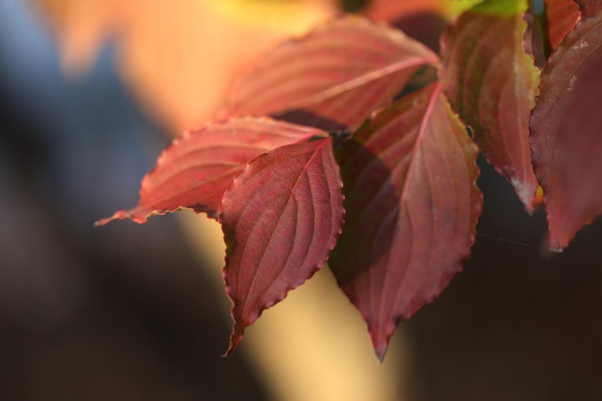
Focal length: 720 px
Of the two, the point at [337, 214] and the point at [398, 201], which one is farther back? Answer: Probably the point at [398, 201].
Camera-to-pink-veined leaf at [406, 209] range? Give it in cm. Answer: Approximately 19.8cm.
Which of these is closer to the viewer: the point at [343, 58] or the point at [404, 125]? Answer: Should be the point at [404, 125].
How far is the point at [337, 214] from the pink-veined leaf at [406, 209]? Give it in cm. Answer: 3.6cm
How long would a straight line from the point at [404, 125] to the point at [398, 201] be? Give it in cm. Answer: Straight line: 2.1cm.
